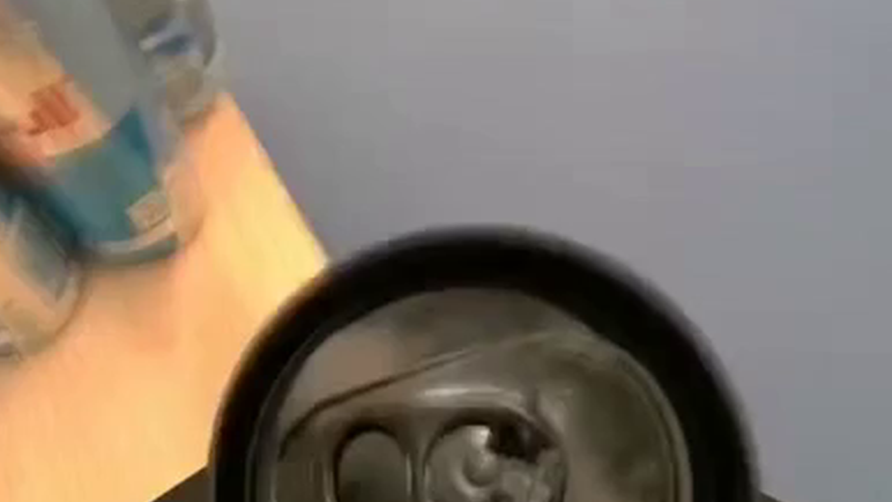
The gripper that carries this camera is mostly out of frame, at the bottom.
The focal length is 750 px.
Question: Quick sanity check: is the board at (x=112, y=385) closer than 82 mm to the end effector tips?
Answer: No.

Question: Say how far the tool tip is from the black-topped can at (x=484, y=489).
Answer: Roughly 3.5 cm.

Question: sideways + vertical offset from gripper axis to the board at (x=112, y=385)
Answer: Left 10.5 cm and down 3.8 cm.

